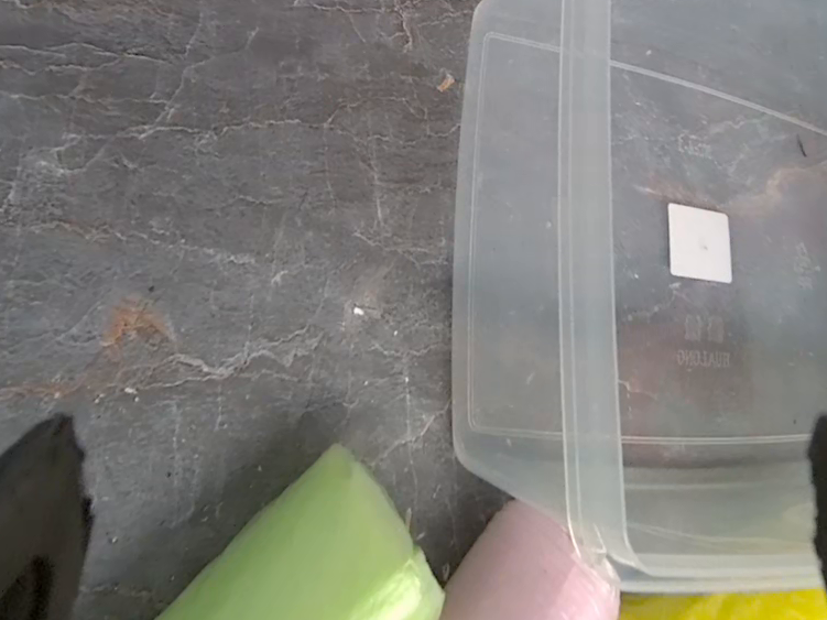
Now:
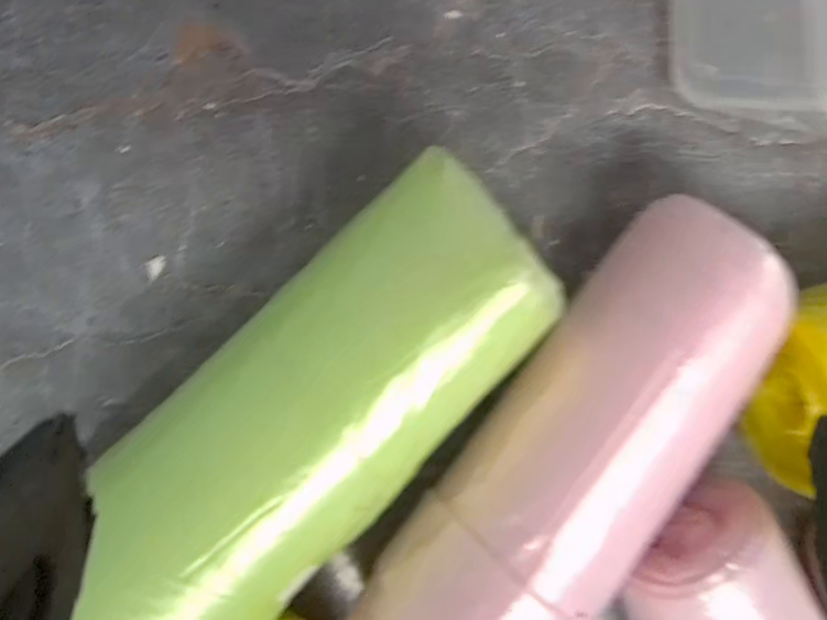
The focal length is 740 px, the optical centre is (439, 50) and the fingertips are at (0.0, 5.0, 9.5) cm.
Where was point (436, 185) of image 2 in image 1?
[345, 481]
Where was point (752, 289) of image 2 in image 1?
[591, 594]
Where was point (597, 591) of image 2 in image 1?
out of view
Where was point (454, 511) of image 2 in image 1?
out of view
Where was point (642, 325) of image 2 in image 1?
out of view
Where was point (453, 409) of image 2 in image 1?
out of view
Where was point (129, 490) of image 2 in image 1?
out of view
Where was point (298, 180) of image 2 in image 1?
[201, 470]
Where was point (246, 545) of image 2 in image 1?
out of view
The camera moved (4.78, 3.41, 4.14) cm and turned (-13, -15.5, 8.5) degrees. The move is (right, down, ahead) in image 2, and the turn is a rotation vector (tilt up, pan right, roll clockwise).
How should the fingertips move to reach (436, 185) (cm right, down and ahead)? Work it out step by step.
In image 1: (345, 481)
Lens distortion: small
With the camera's turn undone = (345, 481) rotated by (13, 15.5, -8.5) degrees = (594, 277)
Disparity in x = 594 - 436 = 158 px
Pixels from centre = 594 - 439 = 155 px
Depth = (focal length * move right - pixels from centre * move ahead) / disparity = (740 * 4.78 - 155 * 4.14) / 158 = (3537.2 - 641.7) / 158 = 2895.5 / 158 = 18.3 cm
Right of the camera ≈ -0.1 cm
Down from the camera ≈ 3.2 cm
Offset = (right, down, depth) - fingertips = (-0.1, 3.2, 18.3) - (0.0, 5.0, 9.5) = (-0.1, -1.8, 8.8) cm
Is that point where the fingertips would close? no
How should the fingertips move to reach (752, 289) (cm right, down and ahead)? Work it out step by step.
In image 1: (591, 594)
Lens distortion: small
With the camera's turn undone = (591, 594) rotated by (13, 15.5, -8.5) degrees = (850, 369)
Disparity in x = 850 - 752 = 98 px
Pixels from centre = 850 - 439 = 411 px
Depth = (focal length * move right - pixels from centre * move ahead) / disparity = (740 * 4.78 - 411 * 4.14) / 98 = (3537.2 - 1701.54) / 98 = 1835.66 / 98 = 18.7 cm
Right of the camera ≈ 8.0 cm
Down from the camera ≈ 5.7 cm
Offset = (right, down, depth) - fingertips = (8.0, 5.7, 18.7) - (0.0, 5.0, 9.5) = (8.0, 0.7, 9.2) cm
Is that point where the fingertips would close? no
